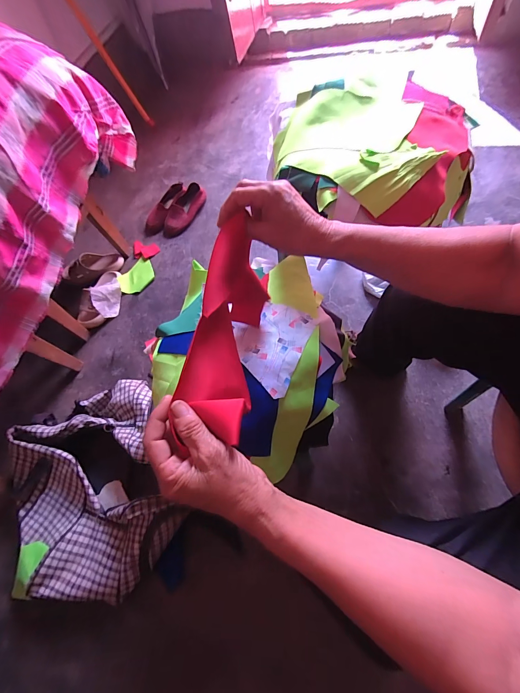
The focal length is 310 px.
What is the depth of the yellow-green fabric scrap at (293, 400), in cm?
48.2
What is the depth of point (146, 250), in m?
1.089
